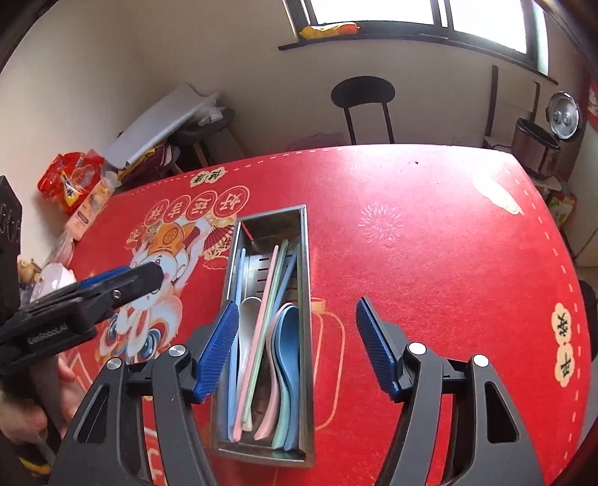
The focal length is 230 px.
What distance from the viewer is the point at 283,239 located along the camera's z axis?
1.041 ft

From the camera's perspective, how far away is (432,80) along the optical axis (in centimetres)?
70.8

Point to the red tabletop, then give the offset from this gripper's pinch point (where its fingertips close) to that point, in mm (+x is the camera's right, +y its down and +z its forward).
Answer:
(430,262), offset (161, -21, 111)

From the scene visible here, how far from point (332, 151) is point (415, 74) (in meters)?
0.822

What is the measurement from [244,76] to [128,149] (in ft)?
2.113

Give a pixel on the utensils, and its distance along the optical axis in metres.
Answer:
(262, 347), 0.209 metres

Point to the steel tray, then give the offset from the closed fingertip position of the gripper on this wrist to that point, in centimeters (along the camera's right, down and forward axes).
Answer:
(305, 300), offset (0.9, 1.1, 8.4)

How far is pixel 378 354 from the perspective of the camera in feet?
0.277

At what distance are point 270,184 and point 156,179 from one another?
647 millimetres

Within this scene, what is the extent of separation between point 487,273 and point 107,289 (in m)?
0.357

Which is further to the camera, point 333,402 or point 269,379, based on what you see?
point 269,379

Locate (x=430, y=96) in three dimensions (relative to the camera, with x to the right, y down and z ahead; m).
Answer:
(0.649, -0.730, 0.777)

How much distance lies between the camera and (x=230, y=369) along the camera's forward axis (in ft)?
0.665

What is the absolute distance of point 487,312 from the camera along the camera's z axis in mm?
183

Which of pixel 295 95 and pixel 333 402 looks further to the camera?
pixel 295 95

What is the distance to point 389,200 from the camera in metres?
0.312

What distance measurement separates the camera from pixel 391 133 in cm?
76.9

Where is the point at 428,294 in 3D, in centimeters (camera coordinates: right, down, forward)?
(14.7, 5.0, 22.0)

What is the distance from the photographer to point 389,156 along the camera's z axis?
37.2 centimetres

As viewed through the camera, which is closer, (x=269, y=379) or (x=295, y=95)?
(x=269, y=379)
